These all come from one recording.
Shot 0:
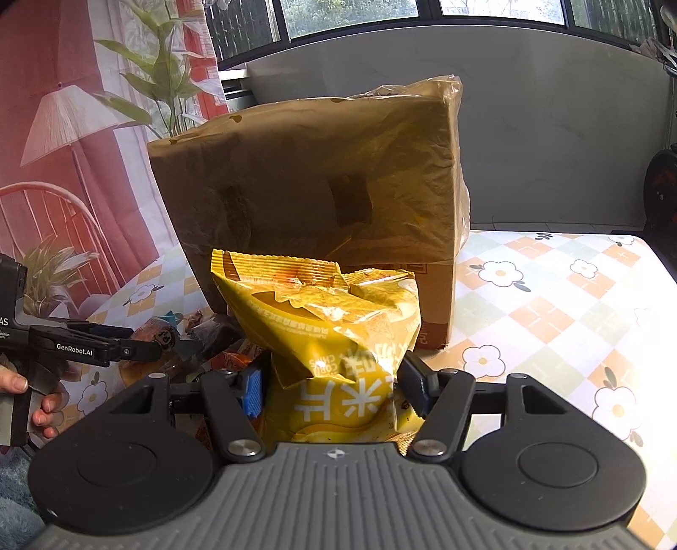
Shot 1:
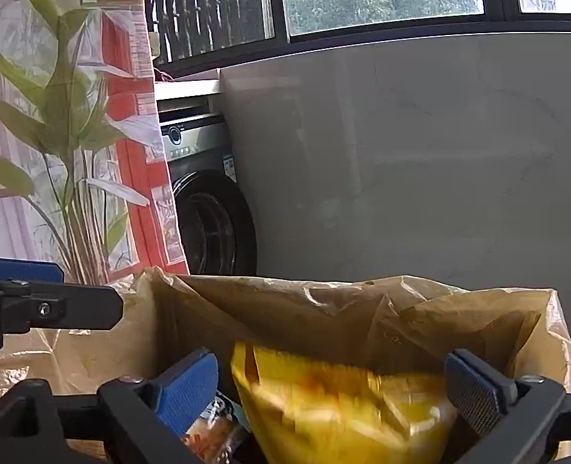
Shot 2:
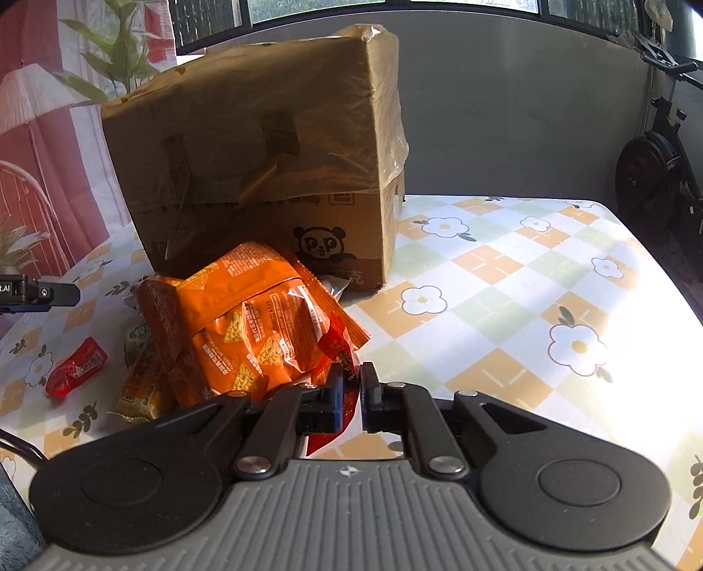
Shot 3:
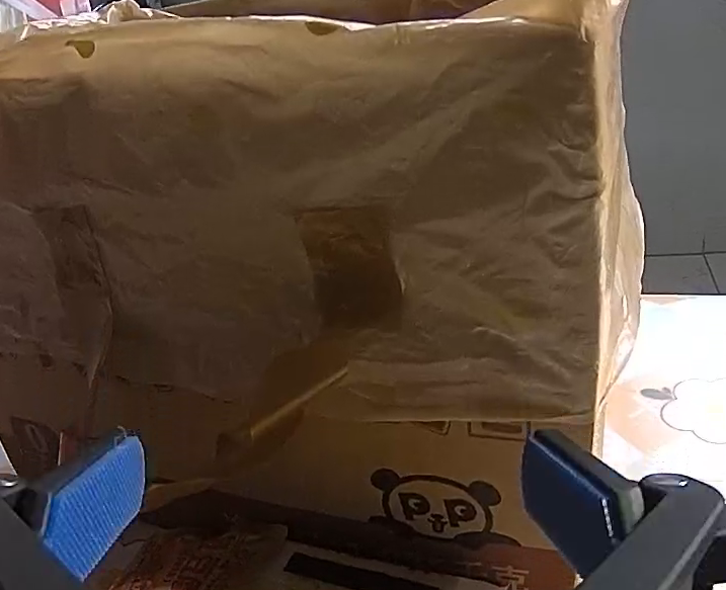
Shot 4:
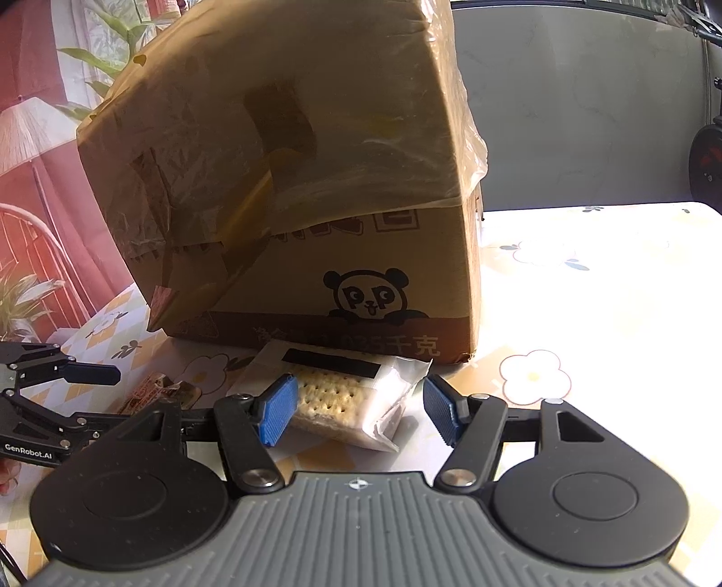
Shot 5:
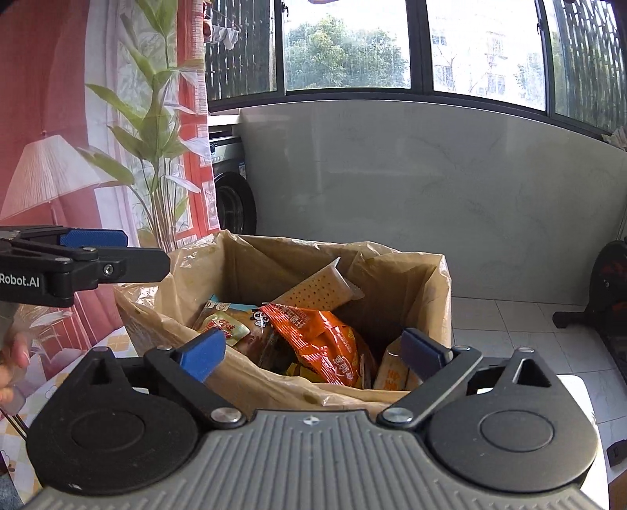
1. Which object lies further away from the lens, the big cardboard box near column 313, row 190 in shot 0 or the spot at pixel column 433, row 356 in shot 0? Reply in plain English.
The spot at pixel column 433, row 356 in shot 0 is farther.
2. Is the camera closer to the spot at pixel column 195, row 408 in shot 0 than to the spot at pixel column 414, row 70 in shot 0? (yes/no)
yes
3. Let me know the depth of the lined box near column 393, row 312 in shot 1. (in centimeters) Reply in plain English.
Around 25 cm.
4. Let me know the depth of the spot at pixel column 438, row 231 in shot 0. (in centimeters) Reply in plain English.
That's 21 cm.
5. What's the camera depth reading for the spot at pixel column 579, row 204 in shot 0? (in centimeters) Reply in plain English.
Looks like 125 cm.
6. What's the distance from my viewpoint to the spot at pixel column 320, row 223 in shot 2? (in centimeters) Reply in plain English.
It's roughly 27 cm from the lens.
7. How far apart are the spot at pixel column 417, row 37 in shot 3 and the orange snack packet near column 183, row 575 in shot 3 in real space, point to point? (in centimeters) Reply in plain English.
I get 22 cm.
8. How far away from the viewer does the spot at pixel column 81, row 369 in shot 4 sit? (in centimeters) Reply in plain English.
Around 21 cm.
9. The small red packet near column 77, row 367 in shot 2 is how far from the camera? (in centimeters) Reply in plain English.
The small red packet near column 77, row 367 in shot 2 sits about 25 cm away.
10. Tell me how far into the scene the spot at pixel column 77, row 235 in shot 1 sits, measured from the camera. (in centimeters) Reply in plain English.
Somewhere near 65 cm.
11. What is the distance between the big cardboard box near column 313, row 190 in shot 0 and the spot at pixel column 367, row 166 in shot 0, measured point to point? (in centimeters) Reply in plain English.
Roughly 5 cm in a straight line.
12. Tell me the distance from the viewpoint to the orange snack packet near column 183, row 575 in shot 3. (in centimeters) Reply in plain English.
Somewhere near 28 cm.
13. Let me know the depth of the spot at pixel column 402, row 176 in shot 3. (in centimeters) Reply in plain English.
Approximately 20 cm.
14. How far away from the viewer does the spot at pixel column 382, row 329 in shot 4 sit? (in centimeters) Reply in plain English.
I'd estimate 19 cm.
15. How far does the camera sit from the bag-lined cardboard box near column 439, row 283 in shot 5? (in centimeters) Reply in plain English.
It's about 25 cm away.
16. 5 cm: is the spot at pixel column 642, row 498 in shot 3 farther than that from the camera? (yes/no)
yes
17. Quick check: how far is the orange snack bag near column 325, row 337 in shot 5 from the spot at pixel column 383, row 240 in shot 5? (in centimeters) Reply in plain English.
About 125 cm, straight-line.
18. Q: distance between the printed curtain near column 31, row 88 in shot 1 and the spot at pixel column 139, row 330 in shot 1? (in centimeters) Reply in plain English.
~45 cm
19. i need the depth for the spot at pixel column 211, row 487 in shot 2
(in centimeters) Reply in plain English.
It's roughly 5 cm from the lens.
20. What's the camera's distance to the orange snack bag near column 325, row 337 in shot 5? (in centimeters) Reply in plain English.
Depth: 27 cm.
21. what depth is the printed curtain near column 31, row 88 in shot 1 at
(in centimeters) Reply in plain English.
I'd estimate 56 cm.
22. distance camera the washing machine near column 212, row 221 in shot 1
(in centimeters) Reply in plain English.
Somewhere near 134 cm.
